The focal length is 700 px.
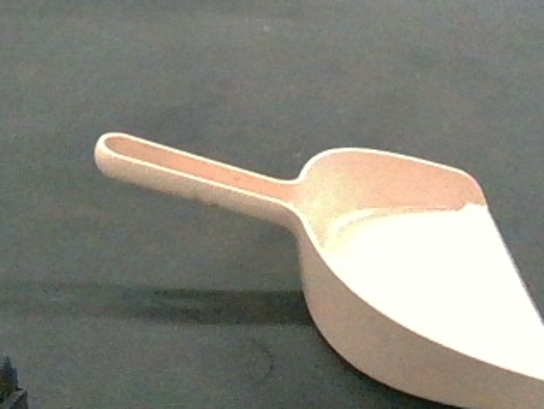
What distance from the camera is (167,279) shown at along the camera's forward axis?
1.505ft

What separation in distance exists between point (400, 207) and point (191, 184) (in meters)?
0.209

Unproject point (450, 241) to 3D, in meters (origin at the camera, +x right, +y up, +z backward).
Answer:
(0.132, -0.027, -0.512)

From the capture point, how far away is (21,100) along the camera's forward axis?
73.0 centimetres

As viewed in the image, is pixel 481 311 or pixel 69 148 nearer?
pixel 481 311

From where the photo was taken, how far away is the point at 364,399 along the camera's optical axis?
1.226 ft

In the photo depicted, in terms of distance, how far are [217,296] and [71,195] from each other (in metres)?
0.178

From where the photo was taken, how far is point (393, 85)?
84.0 cm

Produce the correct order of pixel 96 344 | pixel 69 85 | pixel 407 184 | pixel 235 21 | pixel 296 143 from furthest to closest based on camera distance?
pixel 235 21, pixel 69 85, pixel 296 143, pixel 407 184, pixel 96 344

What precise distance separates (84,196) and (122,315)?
0.514ft

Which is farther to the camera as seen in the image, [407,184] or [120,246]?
[407,184]

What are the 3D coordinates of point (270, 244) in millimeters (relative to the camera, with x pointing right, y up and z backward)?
(-1, -29, -499)

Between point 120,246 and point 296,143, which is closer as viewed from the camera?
point 120,246

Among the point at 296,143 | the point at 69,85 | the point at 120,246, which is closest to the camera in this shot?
the point at 120,246

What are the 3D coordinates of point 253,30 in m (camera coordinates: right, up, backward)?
(-0.028, 0.259, -1.015)

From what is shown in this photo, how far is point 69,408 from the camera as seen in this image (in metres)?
0.358

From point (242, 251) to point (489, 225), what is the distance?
0.641 ft

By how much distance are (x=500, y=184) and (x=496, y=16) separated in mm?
620

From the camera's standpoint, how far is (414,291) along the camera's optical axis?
452 mm

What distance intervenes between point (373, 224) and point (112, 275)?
0.197m

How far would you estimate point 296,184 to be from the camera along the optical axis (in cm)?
43.5

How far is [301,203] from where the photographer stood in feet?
1.474

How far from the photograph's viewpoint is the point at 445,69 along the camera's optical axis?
2.954 feet
